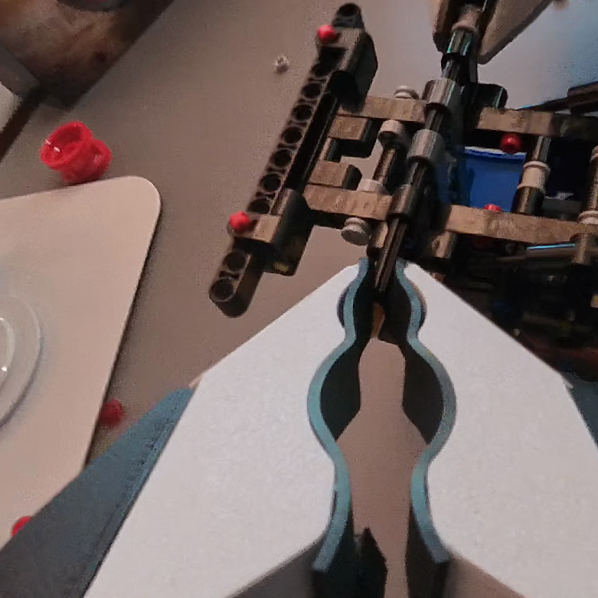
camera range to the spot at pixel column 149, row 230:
32.5 cm
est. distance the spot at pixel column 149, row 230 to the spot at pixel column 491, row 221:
22.0 cm
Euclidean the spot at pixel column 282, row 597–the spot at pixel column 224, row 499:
1.5 cm
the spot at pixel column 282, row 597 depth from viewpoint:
6.7 cm
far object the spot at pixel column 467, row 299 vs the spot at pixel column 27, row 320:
the spot at pixel column 27, row 320
